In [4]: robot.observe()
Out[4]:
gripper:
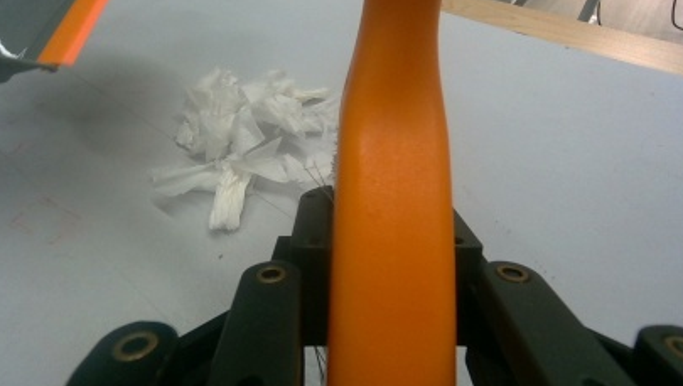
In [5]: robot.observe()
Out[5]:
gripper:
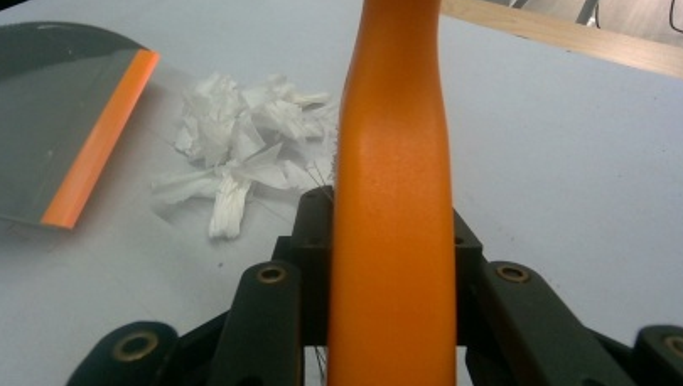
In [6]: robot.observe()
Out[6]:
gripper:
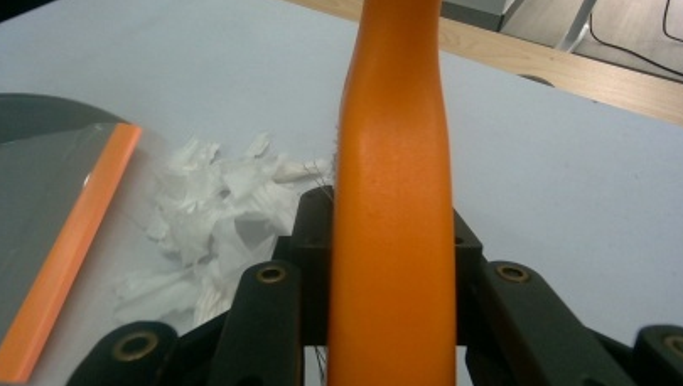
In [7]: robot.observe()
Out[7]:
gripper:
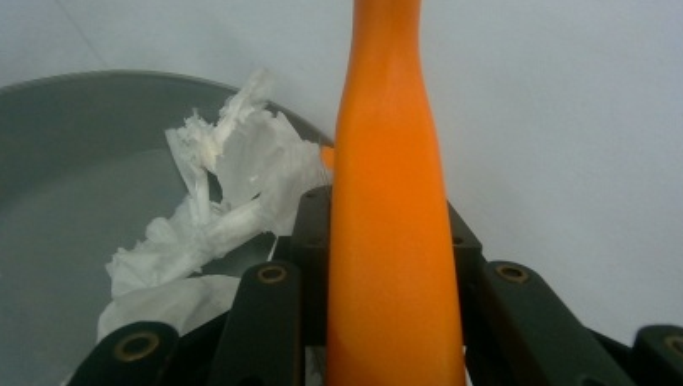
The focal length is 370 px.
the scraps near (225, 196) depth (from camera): 14.2 cm
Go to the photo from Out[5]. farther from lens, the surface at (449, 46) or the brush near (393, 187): The surface at (449, 46)
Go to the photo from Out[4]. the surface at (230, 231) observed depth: 23.5 cm
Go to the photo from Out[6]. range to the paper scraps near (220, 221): 19.9 cm
